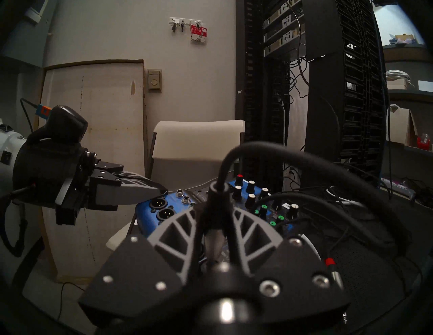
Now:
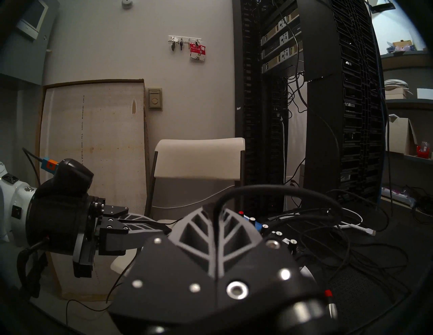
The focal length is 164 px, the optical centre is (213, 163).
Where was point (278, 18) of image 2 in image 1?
[281, 2]
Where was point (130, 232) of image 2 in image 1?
[123, 185]
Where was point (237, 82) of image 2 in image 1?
[238, 65]
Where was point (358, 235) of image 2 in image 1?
[359, 211]
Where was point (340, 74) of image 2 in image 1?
[341, 53]
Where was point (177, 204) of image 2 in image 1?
[175, 187]
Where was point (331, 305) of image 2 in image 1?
[335, 273]
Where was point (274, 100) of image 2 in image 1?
[275, 84]
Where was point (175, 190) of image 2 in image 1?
[173, 174]
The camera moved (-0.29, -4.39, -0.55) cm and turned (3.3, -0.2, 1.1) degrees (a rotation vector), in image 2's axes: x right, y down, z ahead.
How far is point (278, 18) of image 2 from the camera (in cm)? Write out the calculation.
In image 1: (281, 2)
Lens distortion: too large to triangulate
Depth by eye ≈ 75.6 cm
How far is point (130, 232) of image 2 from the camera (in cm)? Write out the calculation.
In image 1: (123, 185)
Lens distortion: too large to triangulate
Depth by eye ≈ 18.3 cm
